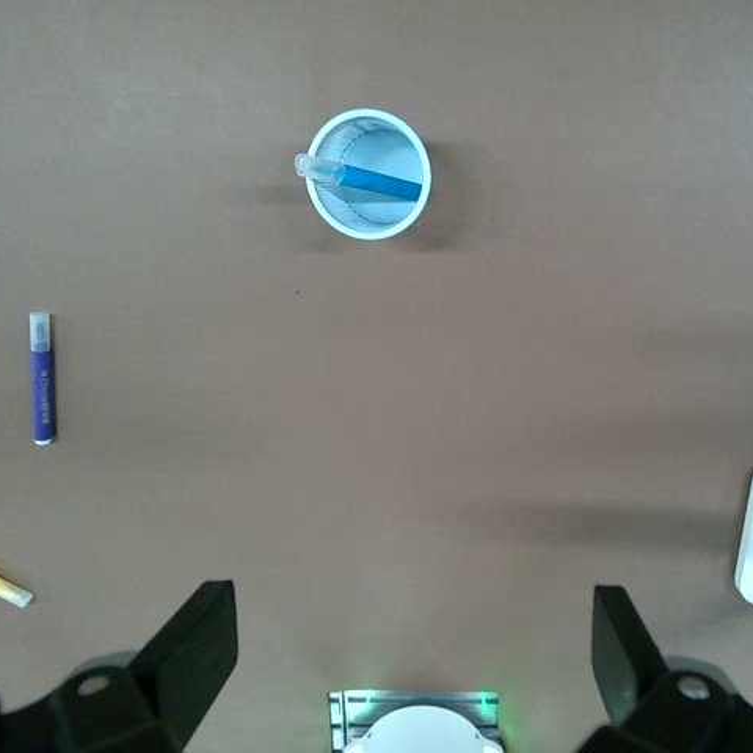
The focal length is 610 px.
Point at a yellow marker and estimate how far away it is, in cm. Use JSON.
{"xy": [19, 592], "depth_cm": 64.6}
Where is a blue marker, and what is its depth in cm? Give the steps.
Location: (43, 369)
Edge pixels: (40, 312), (45, 444)
Apparent size = √((45 − 40)² + (444 − 312)²) = 132 px
True size ≈ 13.0 cm
Depth = focal length × true size ÷ apparent size = 610 × 13.0 ÷ 132 = 60.1 cm
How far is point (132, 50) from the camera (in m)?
0.496
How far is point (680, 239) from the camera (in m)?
0.544
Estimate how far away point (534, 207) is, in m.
0.536
